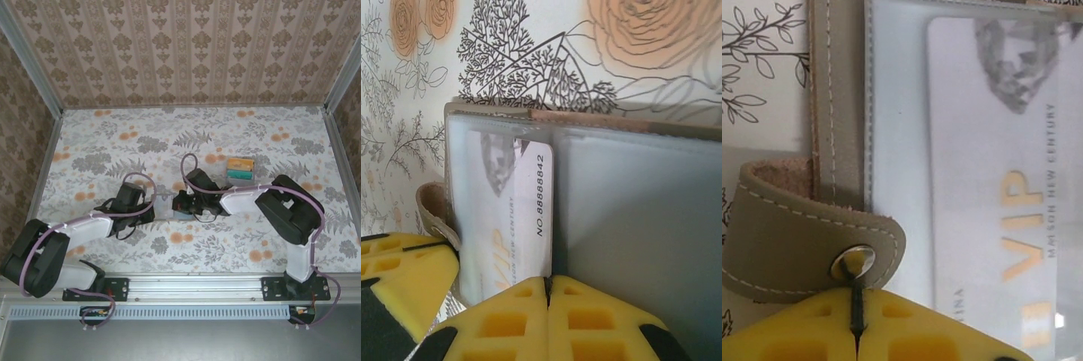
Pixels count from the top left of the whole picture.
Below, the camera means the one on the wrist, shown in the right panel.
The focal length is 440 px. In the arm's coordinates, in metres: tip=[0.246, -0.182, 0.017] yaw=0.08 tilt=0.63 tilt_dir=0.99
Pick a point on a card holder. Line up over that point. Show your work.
Card holder: pixel (844, 71)
Going straight down, the gripper lands at: (846, 305)
Gap right in the image ≈ -0.001 m
Gap up in the image ≈ 0.052 m
Image right, in the arm's axes = (cos(yaw), sin(yaw)) = (cos(0.08), sin(0.08)) = (0.997, 0.080)
Image up, in the arm's axes = (-sin(yaw), cos(yaw)) = (-0.080, 0.997)
Move = gap right · image right + gap up · image up = -0.001 · (0.997, 0.080) + 0.052 · (-0.080, 0.997) = (-0.005, 0.052) m
Target = tip + move = (0.246, -0.182) + (-0.005, 0.052) = (0.241, -0.130) m
Distance to move = √((-0.005)² + 0.052²) = 0.052 m
Already lined up (within 0.02 m)? 0.052 ≥ 0.02, so no
